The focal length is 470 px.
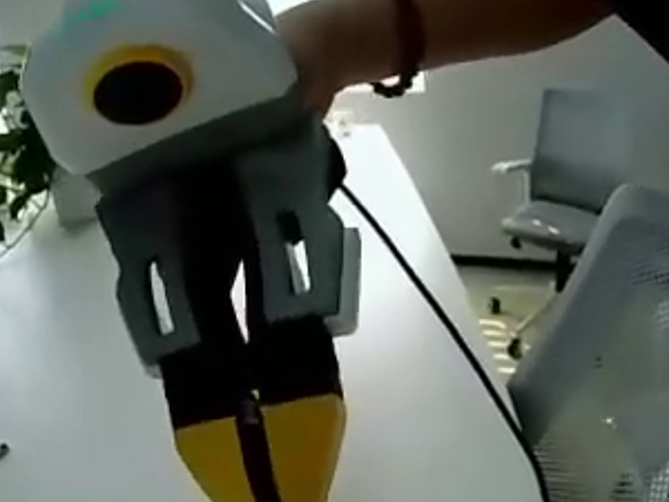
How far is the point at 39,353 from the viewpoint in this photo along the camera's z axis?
355mm

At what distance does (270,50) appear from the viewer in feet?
0.382

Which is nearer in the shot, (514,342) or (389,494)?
(389,494)

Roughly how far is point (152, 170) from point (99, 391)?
0.236m

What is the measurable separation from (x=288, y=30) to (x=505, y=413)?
9.80 inches

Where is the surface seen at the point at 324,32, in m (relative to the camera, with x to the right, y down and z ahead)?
(-0.001, -0.104, 0.206)

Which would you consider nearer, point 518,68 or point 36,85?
point 36,85

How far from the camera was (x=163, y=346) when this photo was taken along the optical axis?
0.131m

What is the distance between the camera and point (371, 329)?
38.5 centimetres

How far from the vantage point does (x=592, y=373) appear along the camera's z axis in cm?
25.0

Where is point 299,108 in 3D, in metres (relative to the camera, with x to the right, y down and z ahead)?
(-0.009, -0.044, 0.141)

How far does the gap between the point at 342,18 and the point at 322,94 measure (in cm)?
4.3

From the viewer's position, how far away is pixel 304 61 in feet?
0.639

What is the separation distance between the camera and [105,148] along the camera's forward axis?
0.393ft

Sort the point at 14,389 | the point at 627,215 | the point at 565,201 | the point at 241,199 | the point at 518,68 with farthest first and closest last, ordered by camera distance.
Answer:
the point at 518,68
the point at 565,201
the point at 14,389
the point at 627,215
the point at 241,199

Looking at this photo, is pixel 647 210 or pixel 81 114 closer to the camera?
pixel 81 114

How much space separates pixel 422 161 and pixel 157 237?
234.9 centimetres

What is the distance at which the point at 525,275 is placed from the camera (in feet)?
7.382

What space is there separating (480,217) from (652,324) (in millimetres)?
2313

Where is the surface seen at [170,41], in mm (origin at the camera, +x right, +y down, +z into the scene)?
(-36, -51, 99)

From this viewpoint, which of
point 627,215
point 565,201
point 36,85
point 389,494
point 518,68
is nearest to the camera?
point 36,85

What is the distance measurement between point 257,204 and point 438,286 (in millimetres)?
342

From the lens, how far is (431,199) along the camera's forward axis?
2445mm
